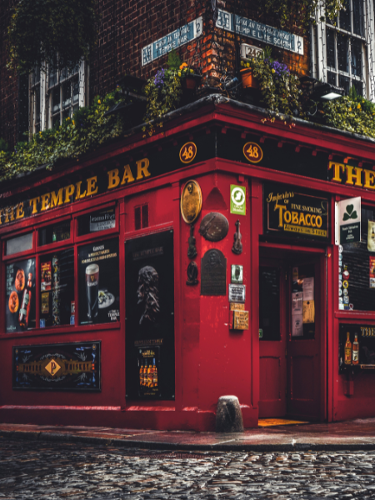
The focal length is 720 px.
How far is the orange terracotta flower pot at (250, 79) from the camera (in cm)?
1017.2
